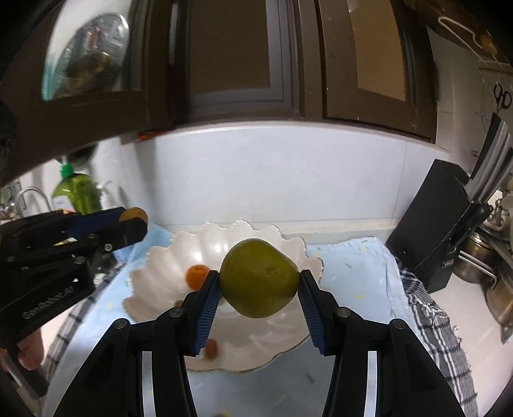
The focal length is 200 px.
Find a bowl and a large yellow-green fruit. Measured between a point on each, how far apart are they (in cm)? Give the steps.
Bowl: at (248, 344), depth ≈ 21.6 cm
Large yellow-green fruit: at (259, 280), depth ≈ 9.9 cm
Difference across the image ≈ 12.6 cm
Depth difference = 21.6 - 9.9 = 11.7 cm
Distance = sqrt(difference across the image^2 + depth difference^2) = sqrt(12.6^2 + 11.7^2) = 17.2 cm
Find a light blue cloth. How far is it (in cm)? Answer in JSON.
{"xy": [360, 274], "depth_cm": 31.6}
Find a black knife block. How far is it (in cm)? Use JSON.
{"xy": [421, 241], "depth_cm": 27.2}
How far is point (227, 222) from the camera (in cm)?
39.5
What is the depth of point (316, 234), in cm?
39.2
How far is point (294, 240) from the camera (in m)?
0.33
